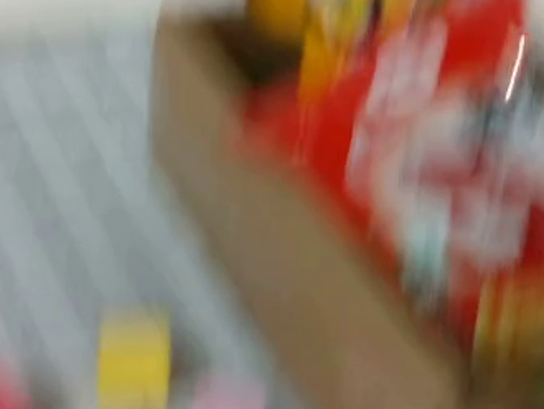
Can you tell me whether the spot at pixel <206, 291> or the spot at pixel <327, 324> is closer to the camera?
spot at pixel <327, 324>
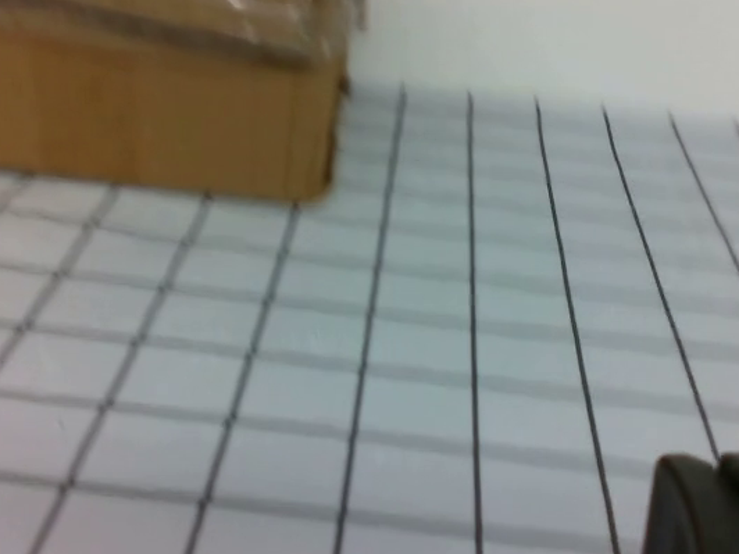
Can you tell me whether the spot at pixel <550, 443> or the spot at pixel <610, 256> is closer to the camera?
spot at pixel <550, 443>
